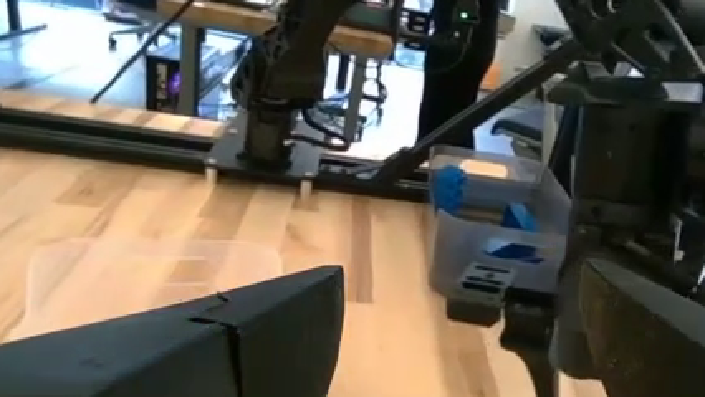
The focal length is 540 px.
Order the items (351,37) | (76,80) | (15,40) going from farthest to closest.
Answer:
1. (15,40)
2. (76,80)
3. (351,37)

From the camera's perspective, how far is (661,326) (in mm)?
73

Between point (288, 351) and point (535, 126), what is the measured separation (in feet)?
7.30

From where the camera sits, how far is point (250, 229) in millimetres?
547

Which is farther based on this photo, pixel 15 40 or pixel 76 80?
pixel 15 40

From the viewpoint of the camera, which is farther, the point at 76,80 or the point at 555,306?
the point at 76,80

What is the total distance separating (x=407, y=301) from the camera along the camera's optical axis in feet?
1.54

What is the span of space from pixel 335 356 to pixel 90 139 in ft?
2.09

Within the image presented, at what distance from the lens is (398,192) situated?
0.65 meters

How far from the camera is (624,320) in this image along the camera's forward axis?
0.270 ft

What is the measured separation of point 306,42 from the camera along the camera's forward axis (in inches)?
21.78

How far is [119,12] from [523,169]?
3.52 meters

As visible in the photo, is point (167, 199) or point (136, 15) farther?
point (136, 15)

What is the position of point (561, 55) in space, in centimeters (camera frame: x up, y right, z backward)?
(16.3, 23.9, -58.5)

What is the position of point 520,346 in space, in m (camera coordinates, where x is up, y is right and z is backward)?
(-0.084, 0.095, -0.295)

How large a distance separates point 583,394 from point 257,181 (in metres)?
0.42

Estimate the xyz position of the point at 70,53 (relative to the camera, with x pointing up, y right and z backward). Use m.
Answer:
(0.976, -1.881, -3.808)

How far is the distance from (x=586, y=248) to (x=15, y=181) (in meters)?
0.55

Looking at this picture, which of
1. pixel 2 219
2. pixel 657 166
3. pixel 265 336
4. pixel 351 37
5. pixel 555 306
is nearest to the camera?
pixel 265 336

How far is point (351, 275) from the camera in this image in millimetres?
496

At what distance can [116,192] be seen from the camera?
22.76 inches

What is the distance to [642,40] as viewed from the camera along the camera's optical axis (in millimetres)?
225

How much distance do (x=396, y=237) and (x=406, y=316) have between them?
13.5 cm
